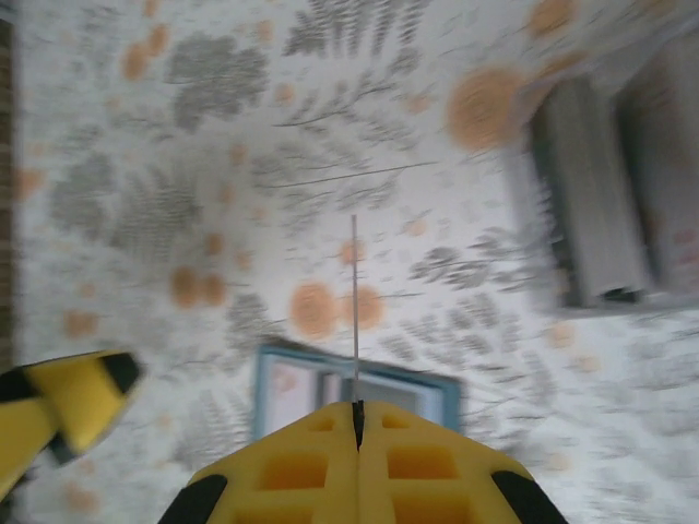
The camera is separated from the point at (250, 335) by 34.1 cm.
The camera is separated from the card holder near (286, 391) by 30.4 cm.
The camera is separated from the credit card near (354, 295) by 28.2 cm.
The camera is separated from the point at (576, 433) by 21.7 cm.
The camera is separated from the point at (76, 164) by 48.9 cm.
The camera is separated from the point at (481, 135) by 24.2 cm.
